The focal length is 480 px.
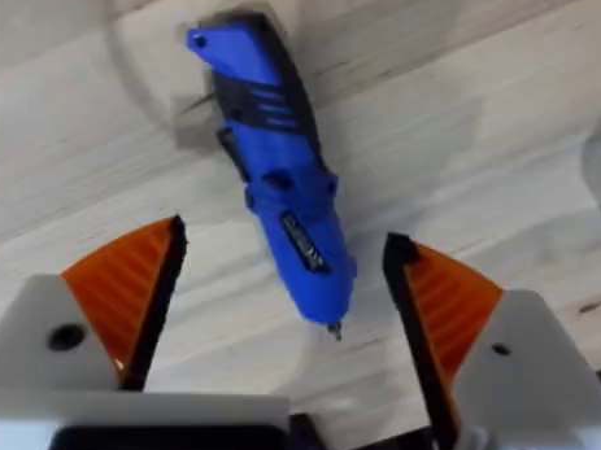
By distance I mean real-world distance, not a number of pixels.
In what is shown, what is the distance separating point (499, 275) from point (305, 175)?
0.615ft

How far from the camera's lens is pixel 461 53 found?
0.287 meters

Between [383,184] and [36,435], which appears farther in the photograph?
[383,184]

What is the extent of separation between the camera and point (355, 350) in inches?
15.26

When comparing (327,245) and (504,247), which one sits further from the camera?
(504,247)

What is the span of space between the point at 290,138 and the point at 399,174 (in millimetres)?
93

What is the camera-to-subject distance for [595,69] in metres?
0.300

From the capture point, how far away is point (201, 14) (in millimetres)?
261

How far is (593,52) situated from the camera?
11.63 inches

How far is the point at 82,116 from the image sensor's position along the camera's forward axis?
10.99 inches

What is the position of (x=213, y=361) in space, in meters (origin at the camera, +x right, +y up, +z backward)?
(-0.070, -0.109, -0.378)

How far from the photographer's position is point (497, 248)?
1.163 feet

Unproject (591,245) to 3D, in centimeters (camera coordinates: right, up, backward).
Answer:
(21.5, -1.5, -36.2)

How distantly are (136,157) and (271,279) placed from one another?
0.128 meters

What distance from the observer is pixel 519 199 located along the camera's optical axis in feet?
1.105

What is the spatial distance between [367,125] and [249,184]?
0.281ft

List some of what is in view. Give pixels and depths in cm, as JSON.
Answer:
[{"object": "screwdriver", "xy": [281, 212], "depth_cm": 27.6}]

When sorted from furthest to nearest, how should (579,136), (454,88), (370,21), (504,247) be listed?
(504,247)
(579,136)
(454,88)
(370,21)
